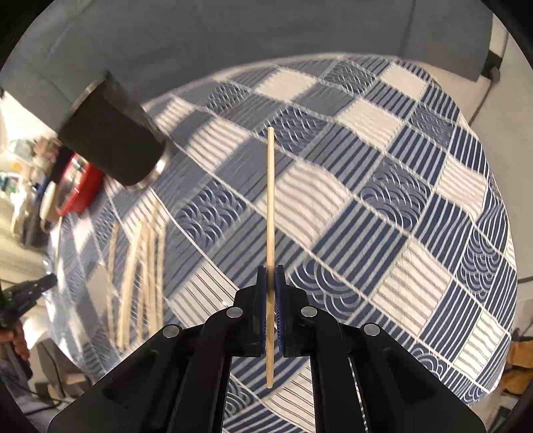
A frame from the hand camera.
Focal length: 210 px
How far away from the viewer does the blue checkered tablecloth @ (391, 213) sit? 7.1 inches.
